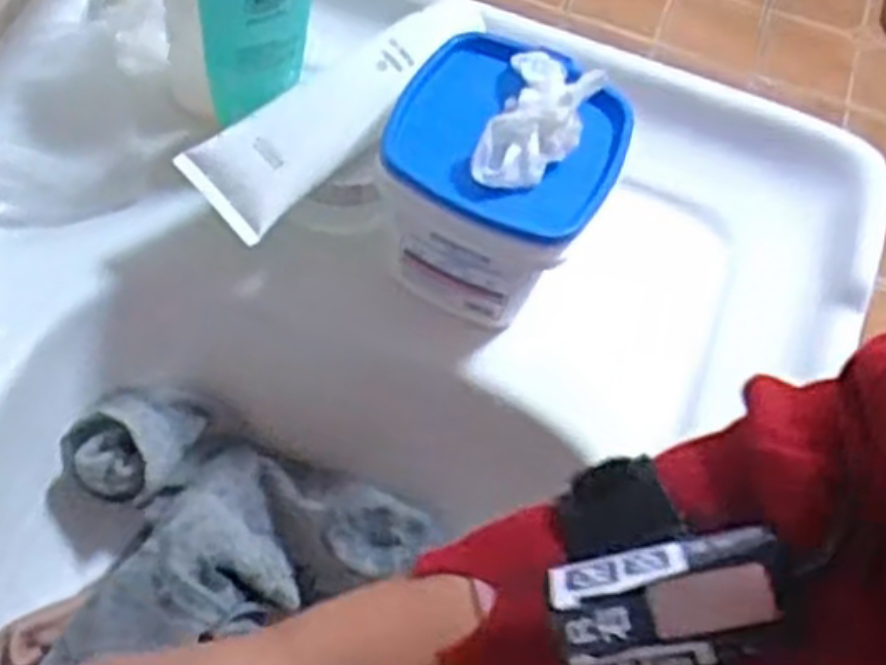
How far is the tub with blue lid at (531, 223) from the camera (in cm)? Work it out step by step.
Opposite edges: (566, 57), (412, 286)
Actual span: about 12.3 cm
Apparent span = sqrt((566 - 412)^2 + (286 - 57)^2) = 276 px
Focal length: about 1140 px
Depth = focal length * actual span / apparent span = 1140 * 12.3 / 276 = 50.8 cm
